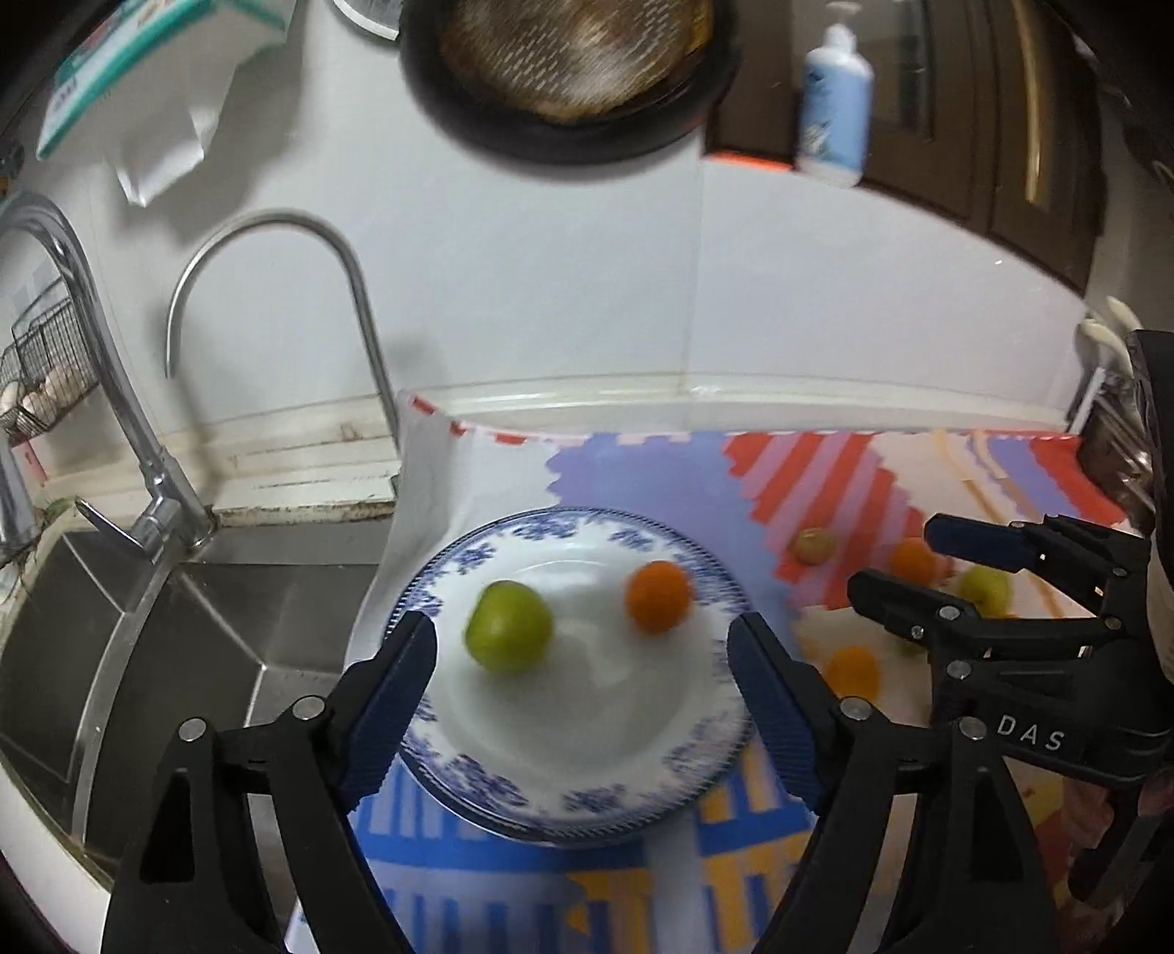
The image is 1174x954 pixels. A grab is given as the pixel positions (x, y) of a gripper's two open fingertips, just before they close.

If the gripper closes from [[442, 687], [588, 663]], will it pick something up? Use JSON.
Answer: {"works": false, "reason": "slips"}

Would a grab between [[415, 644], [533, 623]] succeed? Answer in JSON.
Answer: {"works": false, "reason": "finger_hits_object"}

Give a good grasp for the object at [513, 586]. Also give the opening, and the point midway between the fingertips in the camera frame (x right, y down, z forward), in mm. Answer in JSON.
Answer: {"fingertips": [[451, 654], [572, 624]], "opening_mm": 70, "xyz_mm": [-39, 78, 239]}

